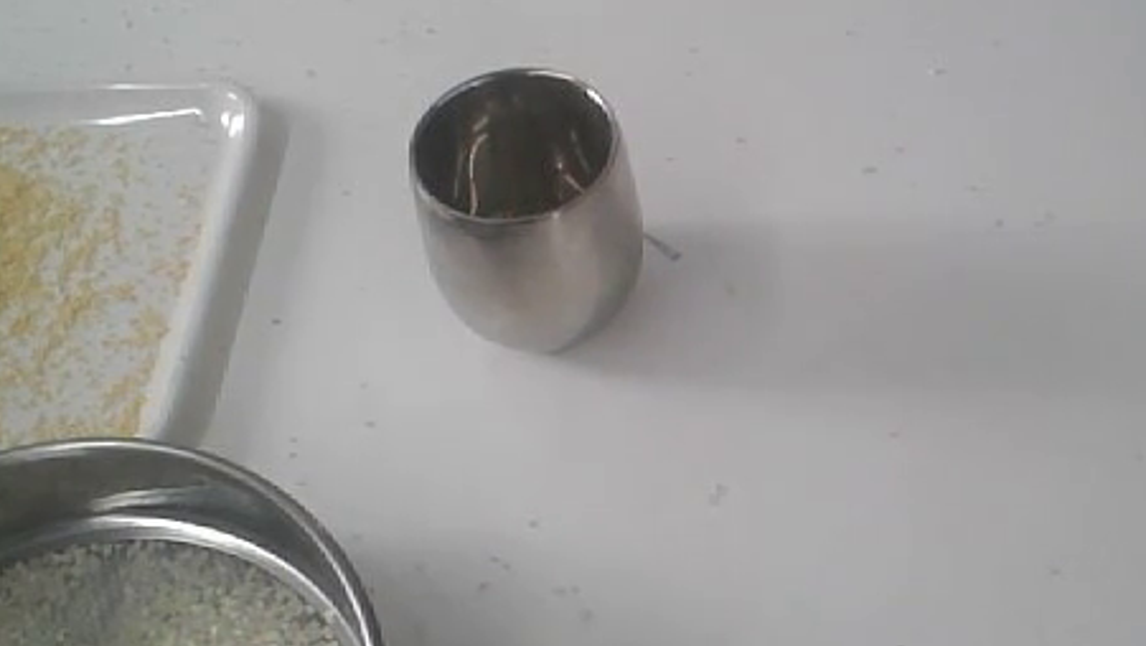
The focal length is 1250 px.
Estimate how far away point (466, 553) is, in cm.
40.7
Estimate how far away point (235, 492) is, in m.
0.343
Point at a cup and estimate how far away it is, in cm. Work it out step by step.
Position in the image: (519, 171)
Endpoints: (493, 72), (562, 346)
Apparent size = √((562 - 493)² + (346 - 72)²) = 283 px
Real size ≈ 9.4 cm
Depth = focal length × real size / apparent size = 1250 × 9.4 / 283 = 41.5 cm
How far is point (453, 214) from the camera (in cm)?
38.6
